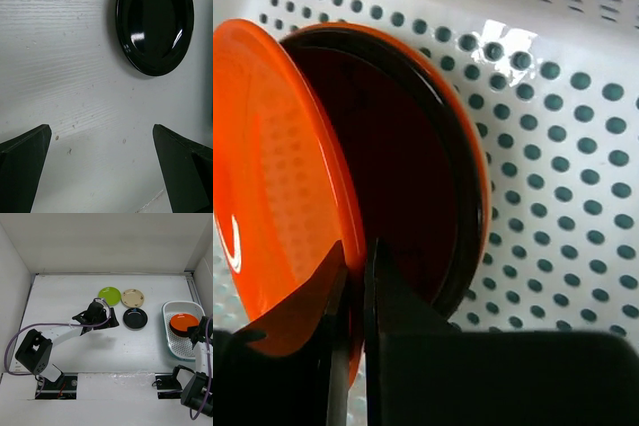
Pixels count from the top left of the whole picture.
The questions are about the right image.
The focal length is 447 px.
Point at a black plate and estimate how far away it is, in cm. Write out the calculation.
Location: (403, 160)
Opposite edges: (350, 24), (466, 288)
Size in pixels = √((466 - 350)² + (288 - 24)²) = 288 px
Physical size ≈ 11.0 cm
Distance from the camera = focal length × physical size / size in pixels = 447 × 11.0 / 288 = 17.1 cm
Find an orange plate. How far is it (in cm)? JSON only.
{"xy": [275, 200], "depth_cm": 20.5}
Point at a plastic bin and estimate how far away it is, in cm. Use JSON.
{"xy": [601, 257], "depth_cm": 17.4}
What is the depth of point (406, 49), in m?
0.166
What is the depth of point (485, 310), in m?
0.208
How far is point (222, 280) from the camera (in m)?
0.282
